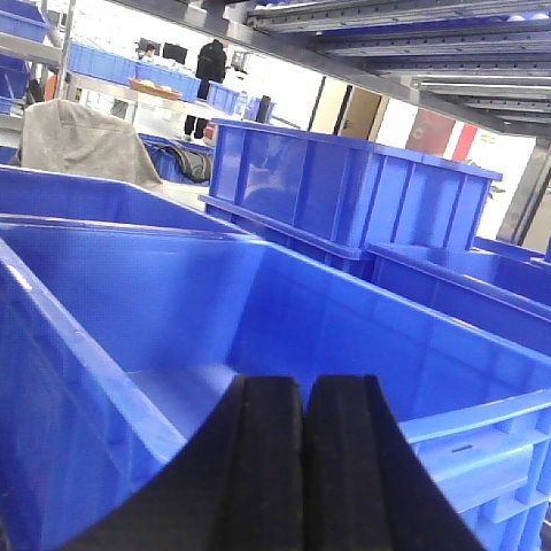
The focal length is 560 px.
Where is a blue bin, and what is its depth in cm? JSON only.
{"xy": [223, 309], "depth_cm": 68.1}
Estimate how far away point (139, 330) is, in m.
0.621
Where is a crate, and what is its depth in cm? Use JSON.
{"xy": [350, 192], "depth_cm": 83.1}
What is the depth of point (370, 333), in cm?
56.1
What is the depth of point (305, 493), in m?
0.083
